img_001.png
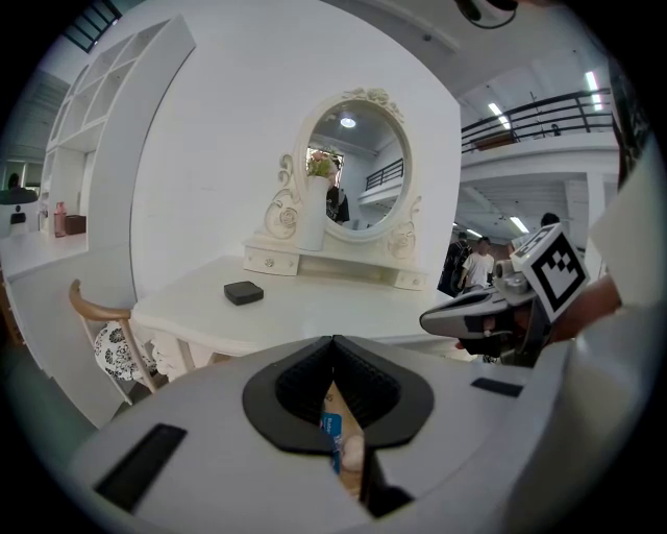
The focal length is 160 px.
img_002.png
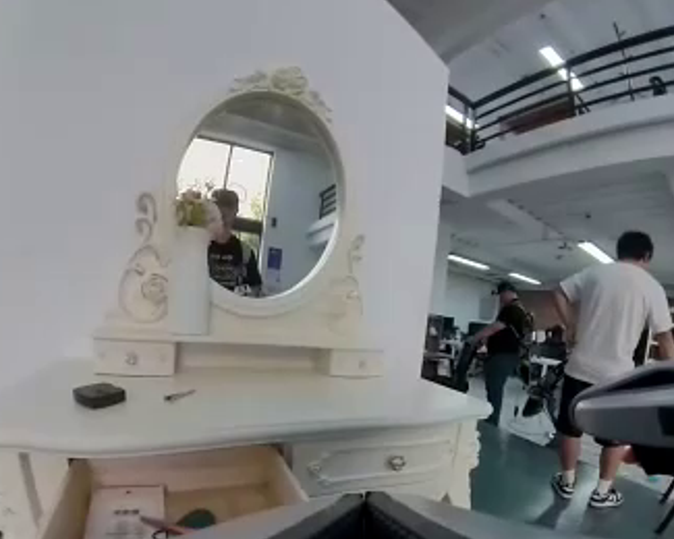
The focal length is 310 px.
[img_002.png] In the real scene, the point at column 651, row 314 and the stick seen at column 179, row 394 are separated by 196.3 cm, point to point.
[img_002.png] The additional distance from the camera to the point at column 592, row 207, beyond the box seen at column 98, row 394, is 294.2 cm.
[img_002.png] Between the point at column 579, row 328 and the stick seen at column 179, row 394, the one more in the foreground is the stick seen at column 179, row 394.
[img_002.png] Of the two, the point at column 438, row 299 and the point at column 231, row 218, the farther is the point at column 438, row 299.
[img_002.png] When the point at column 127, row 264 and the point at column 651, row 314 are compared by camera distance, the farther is the point at column 651, row 314.
